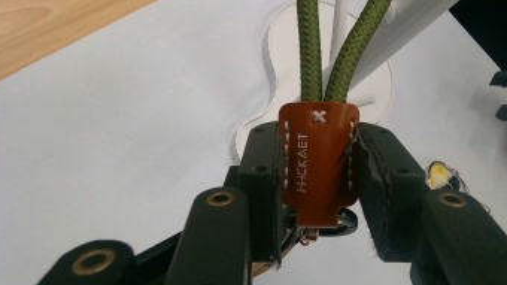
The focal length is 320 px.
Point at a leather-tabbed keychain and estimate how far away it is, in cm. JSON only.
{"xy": [316, 123], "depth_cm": 9.3}
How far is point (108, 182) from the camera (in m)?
0.243
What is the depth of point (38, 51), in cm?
26.3
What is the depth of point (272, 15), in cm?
36.3
